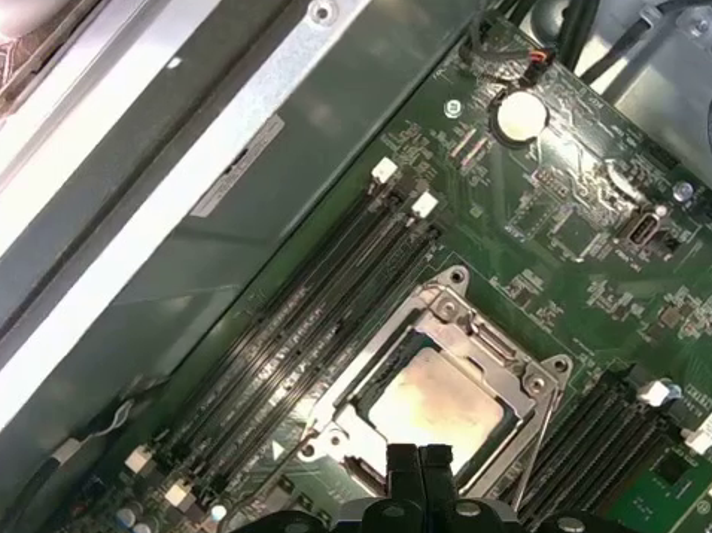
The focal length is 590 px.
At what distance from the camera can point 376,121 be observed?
222 mm

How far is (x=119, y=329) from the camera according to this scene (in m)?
0.15

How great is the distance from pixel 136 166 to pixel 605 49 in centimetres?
22.8

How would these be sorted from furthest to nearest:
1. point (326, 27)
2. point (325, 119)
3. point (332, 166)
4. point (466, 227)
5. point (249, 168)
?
point (466, 227) > point (332, 166) > point (325, 119) > point (249, 168) > point (326, 27)

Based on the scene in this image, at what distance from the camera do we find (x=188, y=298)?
0.19 metres

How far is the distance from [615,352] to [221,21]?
206mm

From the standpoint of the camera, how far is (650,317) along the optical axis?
0.779ft

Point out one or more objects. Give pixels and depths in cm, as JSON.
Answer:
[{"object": "grey sheet-metal case wall", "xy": [253, 103], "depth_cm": 9.6}]

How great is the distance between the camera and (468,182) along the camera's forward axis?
241 millimetres

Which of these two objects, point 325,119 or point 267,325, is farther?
point 267,325

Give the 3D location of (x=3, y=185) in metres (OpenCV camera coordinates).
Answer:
(-0.164, -0.038, 0.279)

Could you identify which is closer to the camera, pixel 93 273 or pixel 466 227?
pixel 93 273

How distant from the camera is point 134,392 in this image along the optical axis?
231 millimetres

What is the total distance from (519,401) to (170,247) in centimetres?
15.5

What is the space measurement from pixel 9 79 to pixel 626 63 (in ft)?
0.91

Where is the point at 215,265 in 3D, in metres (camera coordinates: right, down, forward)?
(-0.043, 0.000, 0.184)

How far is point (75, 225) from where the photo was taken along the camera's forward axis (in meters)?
0.10

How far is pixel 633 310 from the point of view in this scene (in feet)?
0.78
